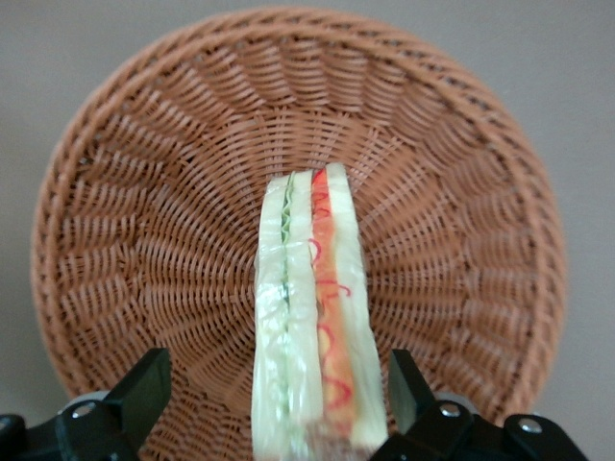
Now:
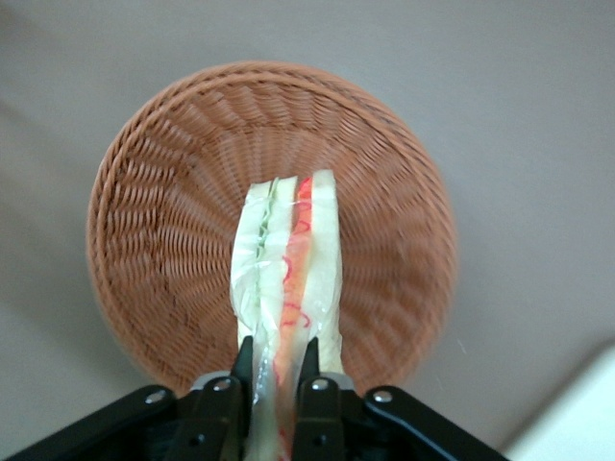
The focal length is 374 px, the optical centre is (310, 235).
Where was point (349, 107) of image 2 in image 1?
[422, 78]
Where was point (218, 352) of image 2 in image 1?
[211, 414]
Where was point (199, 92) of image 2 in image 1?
[203, 50]
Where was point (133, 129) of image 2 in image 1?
[104, 99]
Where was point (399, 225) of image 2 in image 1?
[469, 249]
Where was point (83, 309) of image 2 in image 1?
[29, 347]
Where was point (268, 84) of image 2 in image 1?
[305, 42]
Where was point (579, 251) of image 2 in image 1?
out of view
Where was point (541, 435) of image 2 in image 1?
out of view
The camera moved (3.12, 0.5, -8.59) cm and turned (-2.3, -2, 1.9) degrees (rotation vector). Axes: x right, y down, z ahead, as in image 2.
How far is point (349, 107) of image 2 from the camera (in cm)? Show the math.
In image 1: (422, 78)
Lens distortion: small
Without the rotation = (422, 78) rotated by (2.3, 2, -1.9) degrees = (433, 54)
Shift in x = 433 − 349 = 84 px
Pixels from centre = 433 − 310 = 123 px
Depth = (focal length × move right − pixels from centre × move ahead) / shift = (374 × 3.12 − 123 × (-8.59)) / 84 = (1166.88 − (-1056.57)) / 84 = 2223.45 / 84 = 26.5 cm
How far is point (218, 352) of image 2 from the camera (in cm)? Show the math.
In image 1: (211, 414)
Lens distortion: small
Without the rotation = (211, 414) rotated by (2.3, 2, -1.9) degrees = (232, 397)
Shift in y = 397 − 352 = 45 px
Pixels from centre = 397 − 235 = 162 px
Depth = (focal length × move down − pixels from centre × move ahead) / shift = (374 × 0.5 − 162 × (-8.59)) / 45 = (187 − (-1391.58)) / 45 = 1578.58 / 45 = 35.1 cm
